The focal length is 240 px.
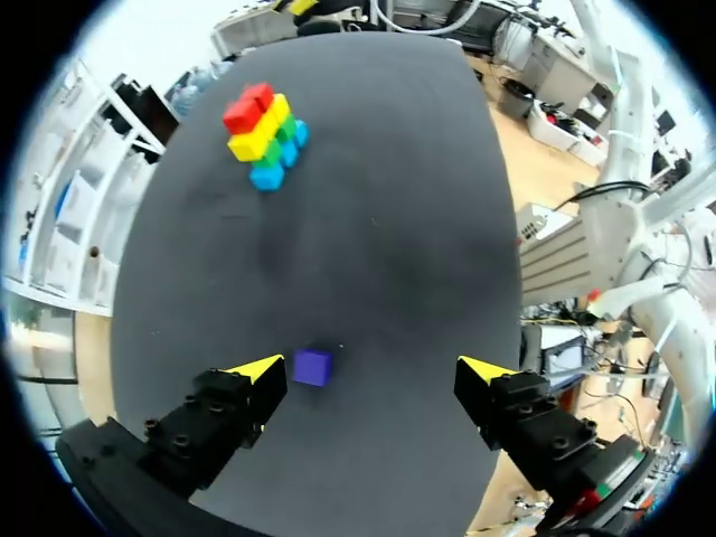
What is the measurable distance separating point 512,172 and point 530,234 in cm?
89.5

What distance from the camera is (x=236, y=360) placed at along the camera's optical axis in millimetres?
227

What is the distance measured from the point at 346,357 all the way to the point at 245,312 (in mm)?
125

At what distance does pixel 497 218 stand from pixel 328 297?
0.226 metres

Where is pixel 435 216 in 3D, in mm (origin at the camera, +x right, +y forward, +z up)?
(78, 263, 67)

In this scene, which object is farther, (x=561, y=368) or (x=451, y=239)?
(x=561, y=368)

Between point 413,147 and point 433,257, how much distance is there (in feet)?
0.535

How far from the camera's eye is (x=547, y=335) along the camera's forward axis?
25.39 inches

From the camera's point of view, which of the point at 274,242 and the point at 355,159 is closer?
the point at 274,242

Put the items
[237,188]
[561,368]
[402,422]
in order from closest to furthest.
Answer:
[402,422], [237,188], [561,368]

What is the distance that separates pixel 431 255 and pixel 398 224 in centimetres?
5.1

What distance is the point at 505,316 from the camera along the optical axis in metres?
0.233

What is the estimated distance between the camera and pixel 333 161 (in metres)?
0.286

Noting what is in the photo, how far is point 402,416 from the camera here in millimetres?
212

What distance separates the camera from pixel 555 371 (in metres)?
0.565

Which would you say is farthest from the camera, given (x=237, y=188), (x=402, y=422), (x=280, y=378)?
(x=237, y=188)

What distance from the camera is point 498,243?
25.3 cm

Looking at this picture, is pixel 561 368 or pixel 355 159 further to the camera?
pixel 561 368

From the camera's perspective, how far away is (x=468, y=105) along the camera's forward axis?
31.5cm

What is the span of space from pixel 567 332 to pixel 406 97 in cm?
92.4

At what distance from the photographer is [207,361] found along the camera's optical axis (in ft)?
0.739

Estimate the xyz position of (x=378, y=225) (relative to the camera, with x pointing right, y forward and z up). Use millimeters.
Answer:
(11, 262, 54)

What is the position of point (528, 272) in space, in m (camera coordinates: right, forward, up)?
(0.466, 0.574, 0.003)
